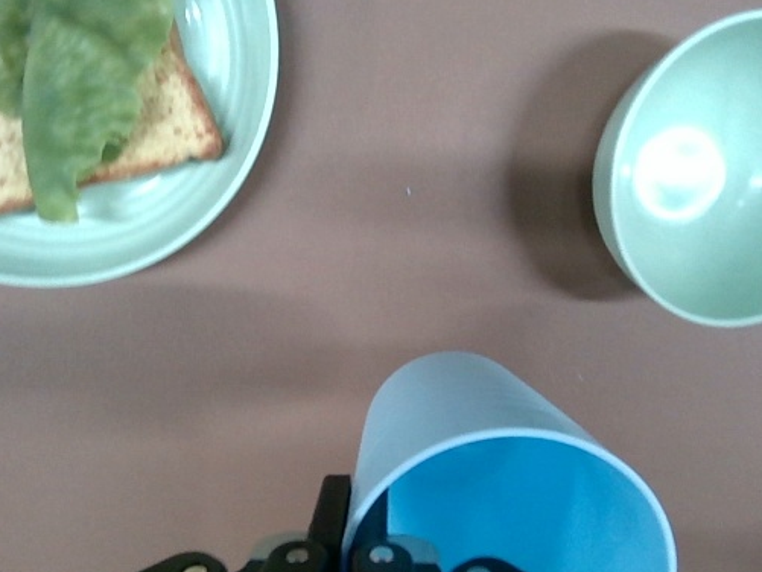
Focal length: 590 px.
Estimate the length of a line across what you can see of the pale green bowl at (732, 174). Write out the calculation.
Actual size ~ 13.4 cm
Opposite edges: (733, 15), (733, 326)
Size in pixels = 326 - 15 = 311 px
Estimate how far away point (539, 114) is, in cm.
29.2
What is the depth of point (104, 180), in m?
0.25
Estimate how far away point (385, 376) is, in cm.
31.4
